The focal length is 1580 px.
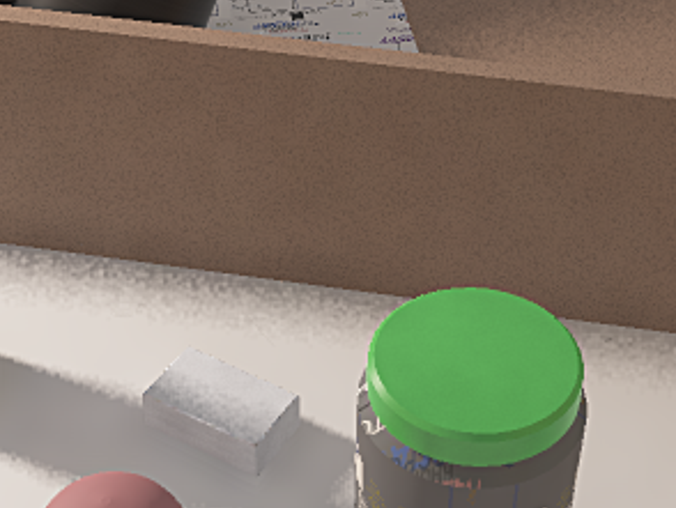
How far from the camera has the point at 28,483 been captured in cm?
60.4

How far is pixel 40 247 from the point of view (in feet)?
2.312

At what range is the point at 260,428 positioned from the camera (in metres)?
0.601

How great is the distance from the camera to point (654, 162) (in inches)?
24.08

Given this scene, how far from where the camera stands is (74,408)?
2.078ft
